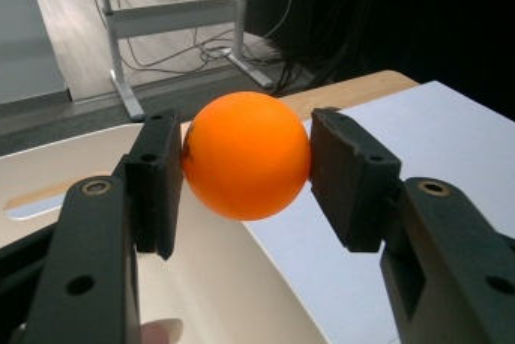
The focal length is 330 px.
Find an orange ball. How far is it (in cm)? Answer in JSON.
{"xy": [245, 159], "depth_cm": 10.5}
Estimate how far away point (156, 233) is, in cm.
8.7
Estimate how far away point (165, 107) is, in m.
1.739
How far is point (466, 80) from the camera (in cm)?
125.5
